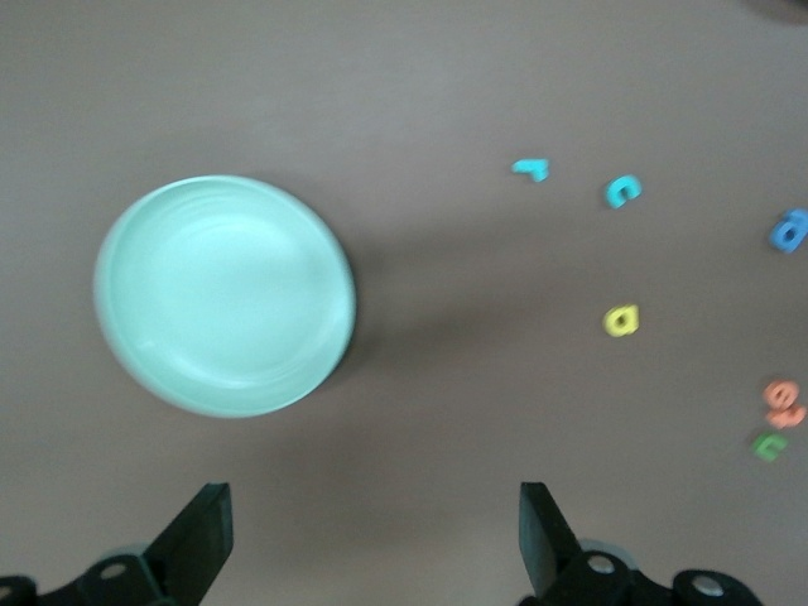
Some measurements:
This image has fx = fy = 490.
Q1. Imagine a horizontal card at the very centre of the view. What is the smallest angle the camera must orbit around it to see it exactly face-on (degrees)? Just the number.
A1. 15

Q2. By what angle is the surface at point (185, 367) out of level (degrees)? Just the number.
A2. 23

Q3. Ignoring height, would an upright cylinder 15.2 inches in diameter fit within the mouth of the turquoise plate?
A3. no

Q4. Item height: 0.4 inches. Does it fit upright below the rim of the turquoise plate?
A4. yes

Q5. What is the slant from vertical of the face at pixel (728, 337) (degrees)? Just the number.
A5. 90

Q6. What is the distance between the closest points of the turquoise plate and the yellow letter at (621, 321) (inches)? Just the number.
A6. 8.6

